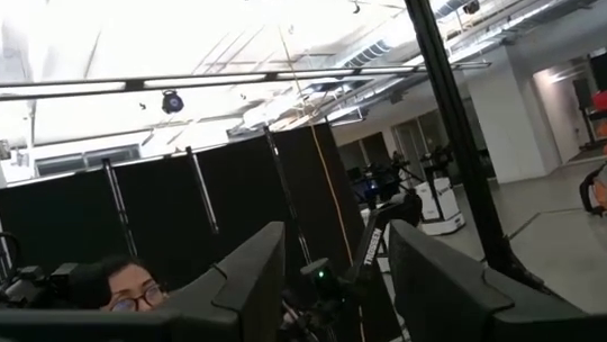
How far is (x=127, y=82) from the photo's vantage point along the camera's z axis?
2.52 meters

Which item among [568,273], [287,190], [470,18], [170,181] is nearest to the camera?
[170,181]

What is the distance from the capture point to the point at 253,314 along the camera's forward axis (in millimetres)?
66

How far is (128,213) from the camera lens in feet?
6.85

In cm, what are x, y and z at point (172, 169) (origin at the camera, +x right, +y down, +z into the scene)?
(-83.2, -1.0, 227.9)

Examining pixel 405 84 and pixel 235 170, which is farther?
pixel 405 84

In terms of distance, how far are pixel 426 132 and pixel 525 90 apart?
5.510 feet

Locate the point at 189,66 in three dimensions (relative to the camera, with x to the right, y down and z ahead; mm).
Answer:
(-1279, -1163, 4029)

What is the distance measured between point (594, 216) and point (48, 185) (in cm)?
514.3

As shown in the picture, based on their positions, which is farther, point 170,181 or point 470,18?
point 470,18

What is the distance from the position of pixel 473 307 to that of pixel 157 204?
232.4cm

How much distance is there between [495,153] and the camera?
5.81 m

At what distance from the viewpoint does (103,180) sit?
2.03m

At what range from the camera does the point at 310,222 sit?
2.71 meters

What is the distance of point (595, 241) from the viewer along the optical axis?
3458 millimetres

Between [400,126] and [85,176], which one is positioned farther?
[400,126]

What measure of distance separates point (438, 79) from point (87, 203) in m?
1.96

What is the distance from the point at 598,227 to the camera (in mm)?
3716

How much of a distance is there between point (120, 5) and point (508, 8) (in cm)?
450.4

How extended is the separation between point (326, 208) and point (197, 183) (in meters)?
1.00

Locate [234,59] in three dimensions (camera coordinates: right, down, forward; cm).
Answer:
(-79.6, -128.3, 414.3)

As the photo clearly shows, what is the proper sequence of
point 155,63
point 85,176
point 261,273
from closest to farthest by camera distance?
point 261,273 → point 85,176 → point 155,63

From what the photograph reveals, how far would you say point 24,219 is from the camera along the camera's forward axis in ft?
5.93
